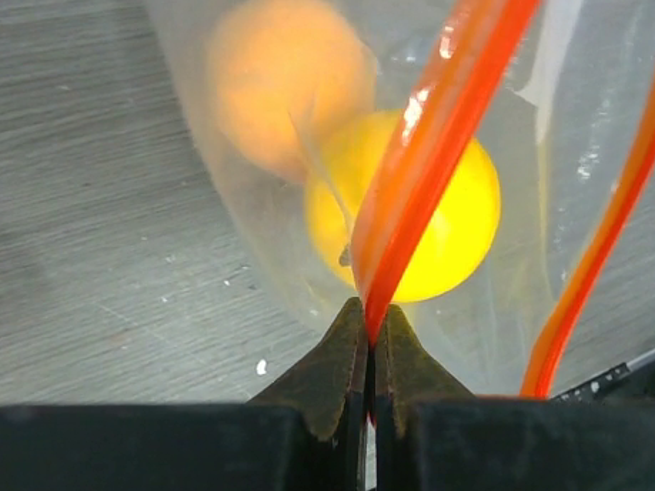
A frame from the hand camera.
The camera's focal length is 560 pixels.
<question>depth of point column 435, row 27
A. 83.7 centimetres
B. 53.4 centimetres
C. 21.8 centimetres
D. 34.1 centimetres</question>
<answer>D.</answer>
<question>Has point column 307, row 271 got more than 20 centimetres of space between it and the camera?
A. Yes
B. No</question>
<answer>A.</answer>
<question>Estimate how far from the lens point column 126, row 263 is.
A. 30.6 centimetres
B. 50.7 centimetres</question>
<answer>A.</answer>
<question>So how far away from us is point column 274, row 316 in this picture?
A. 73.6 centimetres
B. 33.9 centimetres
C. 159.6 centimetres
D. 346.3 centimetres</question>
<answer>B.</answer>
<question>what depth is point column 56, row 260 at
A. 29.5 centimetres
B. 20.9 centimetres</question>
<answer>A.</answer>
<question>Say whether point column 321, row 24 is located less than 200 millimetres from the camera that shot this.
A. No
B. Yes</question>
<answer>A.</answer>
